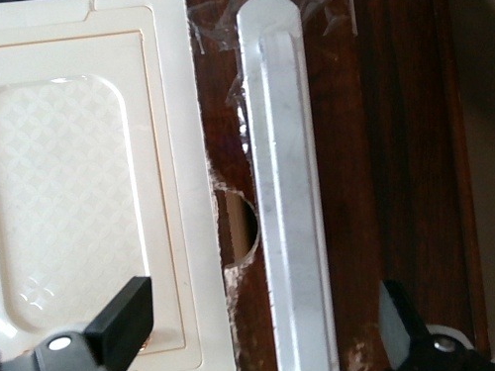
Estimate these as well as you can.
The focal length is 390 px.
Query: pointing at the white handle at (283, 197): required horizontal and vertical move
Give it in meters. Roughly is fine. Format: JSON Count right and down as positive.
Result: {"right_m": 0.01, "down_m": -0.03}
